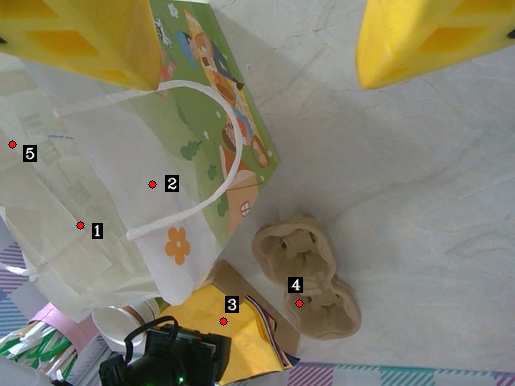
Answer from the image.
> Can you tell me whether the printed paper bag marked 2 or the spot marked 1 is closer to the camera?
printed paper bag marked 2
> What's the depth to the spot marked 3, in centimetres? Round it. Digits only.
57
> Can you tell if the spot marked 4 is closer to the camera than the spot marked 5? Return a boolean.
false
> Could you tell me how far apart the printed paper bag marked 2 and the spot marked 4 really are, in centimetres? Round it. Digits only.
36
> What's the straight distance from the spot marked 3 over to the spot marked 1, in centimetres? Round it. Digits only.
36
